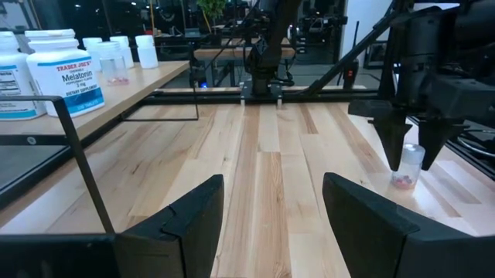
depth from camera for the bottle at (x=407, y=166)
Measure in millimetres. 358 millimetres.
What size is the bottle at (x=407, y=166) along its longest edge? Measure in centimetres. 7 centimetres.
